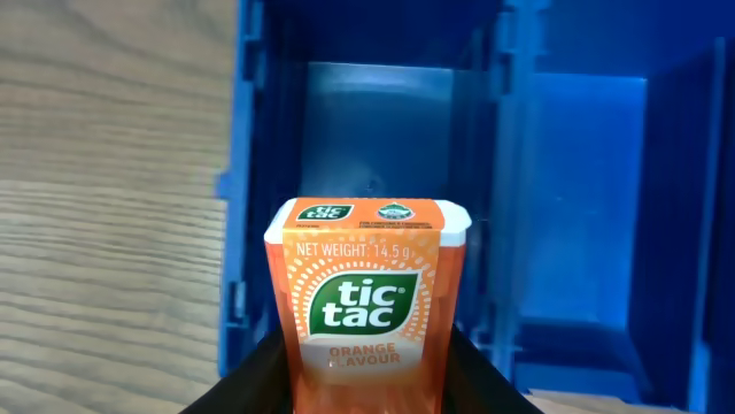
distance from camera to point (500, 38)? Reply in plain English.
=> Point (500, 38) sits 12.3cm from the camera.
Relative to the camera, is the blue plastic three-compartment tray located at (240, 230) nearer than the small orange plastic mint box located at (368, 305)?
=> No
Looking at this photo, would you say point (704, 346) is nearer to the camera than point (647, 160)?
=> Yes
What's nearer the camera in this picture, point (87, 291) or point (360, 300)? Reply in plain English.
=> In this photo, of point (87, 291) and point (360, 300), the one closer to the camera is point (360, 300).
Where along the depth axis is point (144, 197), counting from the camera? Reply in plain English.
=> The distance between the lens and point (144, 197) is 21.6cm.
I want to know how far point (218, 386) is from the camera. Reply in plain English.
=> The z-distance from the camera to point (218, 386) is 6.6cm.
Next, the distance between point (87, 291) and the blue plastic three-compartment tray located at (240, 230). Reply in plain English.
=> The direct distance between point (87, 291) and the blue plastic three-compartment tray located at (240, 230) works out to 15.7cm.
